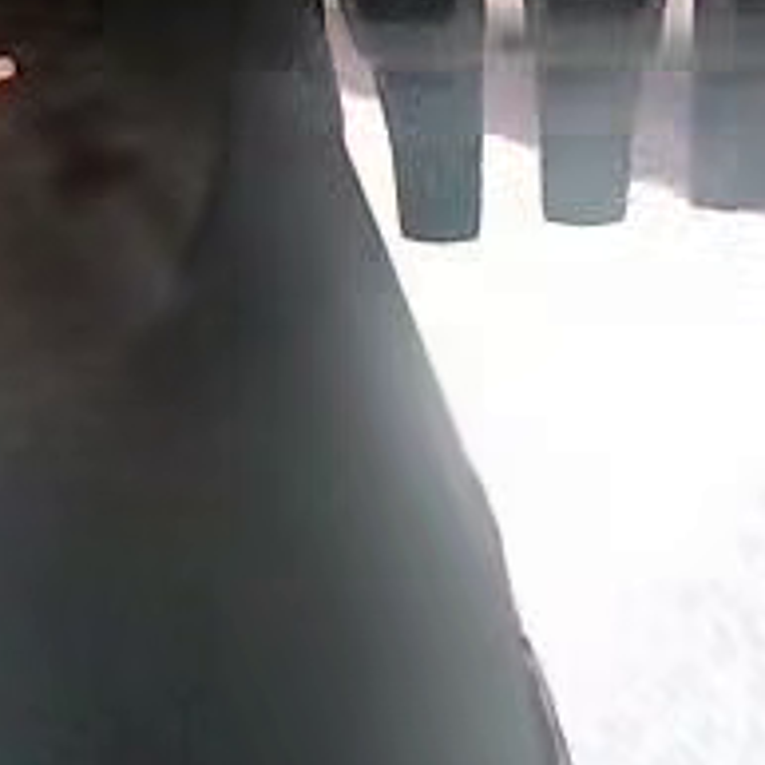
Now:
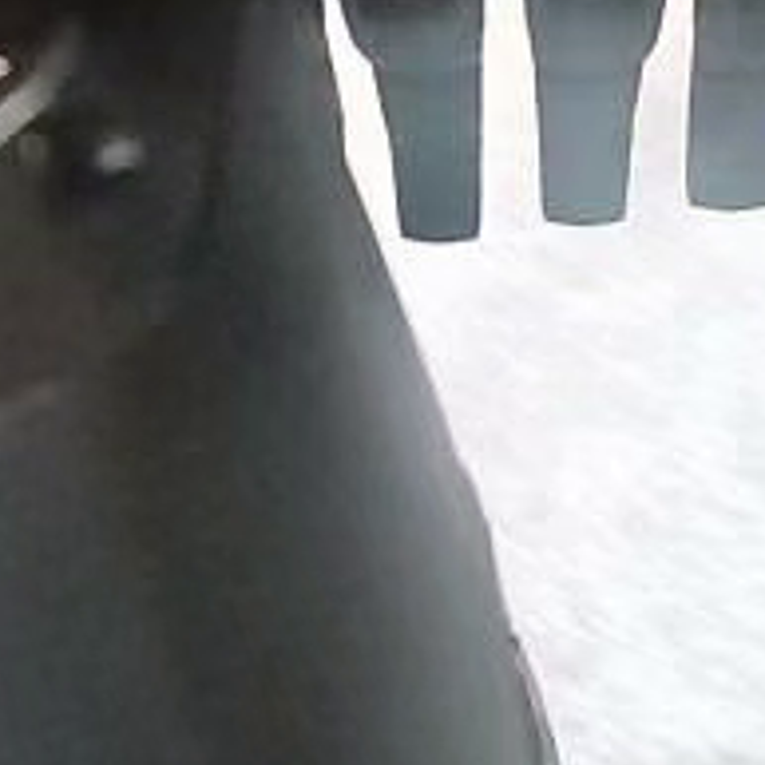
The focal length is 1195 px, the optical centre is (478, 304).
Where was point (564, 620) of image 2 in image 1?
out of view
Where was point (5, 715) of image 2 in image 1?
on the gripper
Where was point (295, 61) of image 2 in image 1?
on the gripper
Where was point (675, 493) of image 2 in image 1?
out of view
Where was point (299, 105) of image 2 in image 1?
on the gripper
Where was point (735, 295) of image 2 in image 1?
out of view
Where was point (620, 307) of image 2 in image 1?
out of view
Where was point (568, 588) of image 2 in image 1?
out of view
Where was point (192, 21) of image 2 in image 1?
on the gripper
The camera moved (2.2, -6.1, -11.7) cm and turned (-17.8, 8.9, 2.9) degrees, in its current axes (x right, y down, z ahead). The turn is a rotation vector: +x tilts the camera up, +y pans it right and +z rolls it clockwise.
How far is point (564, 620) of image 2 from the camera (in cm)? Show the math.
Same point in image 1: out of view, so can't triangulate
Depth ~ 64.5 cm
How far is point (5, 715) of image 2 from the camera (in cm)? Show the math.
Same point in image 1: it moves with the camera, so can't triangulate
Depth ~ 6.7 cm
